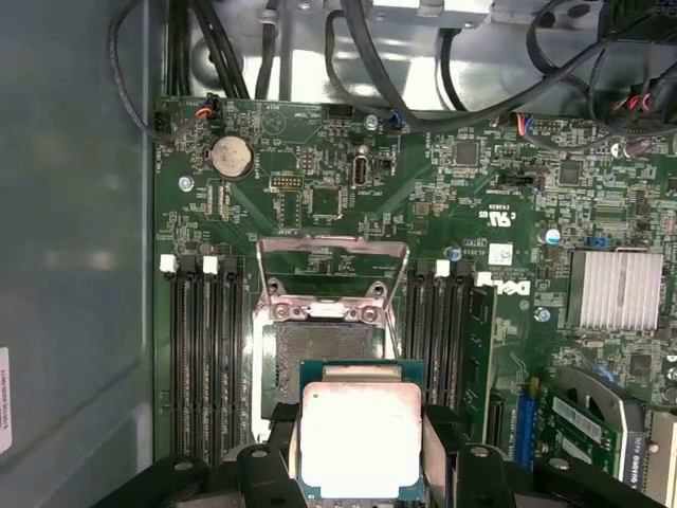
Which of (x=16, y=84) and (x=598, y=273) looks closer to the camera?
(x=16, y=84)

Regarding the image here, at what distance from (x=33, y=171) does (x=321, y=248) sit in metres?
0.131

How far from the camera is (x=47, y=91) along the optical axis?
13.1 cm

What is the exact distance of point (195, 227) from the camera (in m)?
0.220

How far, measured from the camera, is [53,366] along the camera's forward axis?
0.466 ft

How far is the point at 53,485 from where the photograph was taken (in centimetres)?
14.5

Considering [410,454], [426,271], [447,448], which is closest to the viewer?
[447,448]

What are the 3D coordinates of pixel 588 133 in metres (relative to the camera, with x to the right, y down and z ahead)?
(0.137, -0.069, 0.227)

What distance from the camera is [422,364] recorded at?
15.4 centimetres

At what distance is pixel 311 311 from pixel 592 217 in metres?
0.165

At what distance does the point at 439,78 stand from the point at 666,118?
127 mm

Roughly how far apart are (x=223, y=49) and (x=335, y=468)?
0.209 metres

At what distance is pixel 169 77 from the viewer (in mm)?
225

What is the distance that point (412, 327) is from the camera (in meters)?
0.229

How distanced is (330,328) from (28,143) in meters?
0.153

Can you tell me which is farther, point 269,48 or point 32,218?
point 269,48

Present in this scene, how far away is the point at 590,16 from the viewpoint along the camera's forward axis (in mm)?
236

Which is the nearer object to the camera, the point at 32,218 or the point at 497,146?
the point at 32,218

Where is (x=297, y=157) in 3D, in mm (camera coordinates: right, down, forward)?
(-21, -54, 221)

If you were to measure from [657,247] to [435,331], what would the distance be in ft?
0.449

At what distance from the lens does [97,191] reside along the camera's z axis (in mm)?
166

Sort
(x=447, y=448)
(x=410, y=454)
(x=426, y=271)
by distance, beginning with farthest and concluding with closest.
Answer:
1. (x=426, y=271)
2. (x=410, y=454)
3. (x=447, y=448)

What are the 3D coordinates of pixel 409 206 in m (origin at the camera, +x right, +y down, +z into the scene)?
(0.039, -0.028, 0.226)
